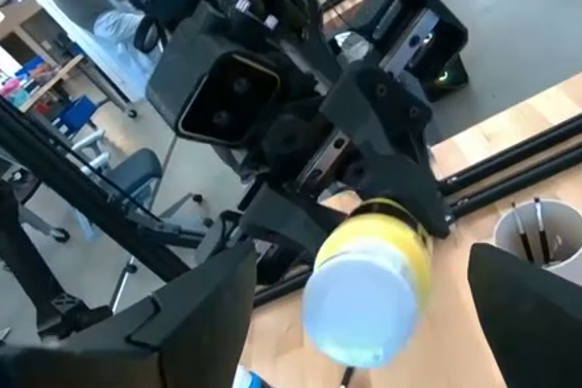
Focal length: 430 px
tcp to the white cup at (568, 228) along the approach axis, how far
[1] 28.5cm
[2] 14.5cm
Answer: [1]
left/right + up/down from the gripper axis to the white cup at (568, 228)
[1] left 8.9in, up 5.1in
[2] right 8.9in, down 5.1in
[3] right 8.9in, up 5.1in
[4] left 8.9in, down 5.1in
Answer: [2]
